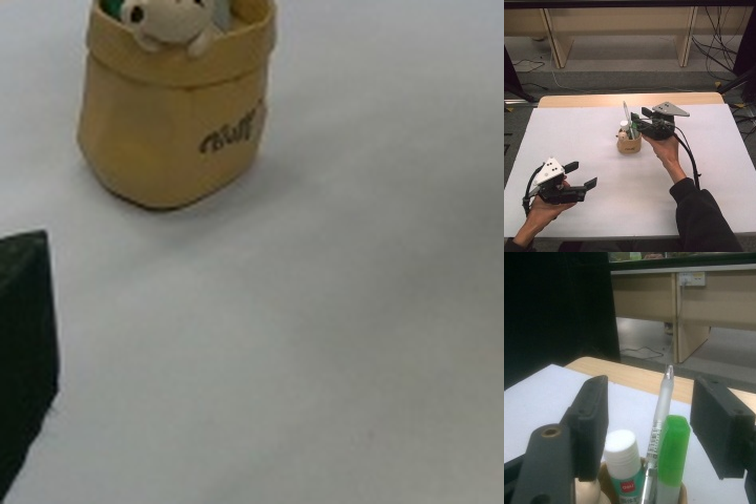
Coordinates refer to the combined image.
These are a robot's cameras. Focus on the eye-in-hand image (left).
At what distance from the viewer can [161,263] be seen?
0.277 metres

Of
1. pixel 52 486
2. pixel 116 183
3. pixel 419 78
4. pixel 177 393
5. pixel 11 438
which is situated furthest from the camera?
pixel 419 78

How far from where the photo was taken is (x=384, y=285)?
281mm

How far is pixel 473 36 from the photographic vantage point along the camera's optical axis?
470mm

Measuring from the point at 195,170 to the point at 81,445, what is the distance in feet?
0.395

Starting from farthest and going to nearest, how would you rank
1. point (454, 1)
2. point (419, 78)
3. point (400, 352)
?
point (454, 1)
point (419, 78)
point (400, 352)

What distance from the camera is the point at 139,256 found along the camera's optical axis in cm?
27.9

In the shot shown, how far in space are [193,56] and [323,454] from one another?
0.146 m

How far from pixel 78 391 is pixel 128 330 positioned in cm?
3.0

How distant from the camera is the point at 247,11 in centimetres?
30.0

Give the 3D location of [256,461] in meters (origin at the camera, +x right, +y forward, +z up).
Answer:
(0.002, 0.218, -0.065)

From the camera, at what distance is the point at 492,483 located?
221mm

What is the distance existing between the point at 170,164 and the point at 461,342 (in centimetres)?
13.3

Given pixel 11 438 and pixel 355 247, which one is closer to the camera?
pixel 11 438

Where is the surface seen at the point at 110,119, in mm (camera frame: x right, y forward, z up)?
(-57, 278, 54)

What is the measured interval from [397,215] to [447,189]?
37 millimetres

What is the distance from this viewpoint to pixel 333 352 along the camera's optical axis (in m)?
0.253

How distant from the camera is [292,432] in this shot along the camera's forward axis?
227 mm

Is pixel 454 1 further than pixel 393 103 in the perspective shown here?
Yes

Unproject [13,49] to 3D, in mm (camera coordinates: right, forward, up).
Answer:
(-135, 389, 115)

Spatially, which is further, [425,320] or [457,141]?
[457,141]

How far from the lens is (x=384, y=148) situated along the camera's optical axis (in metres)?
0.355

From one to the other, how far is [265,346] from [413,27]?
30.5 cm
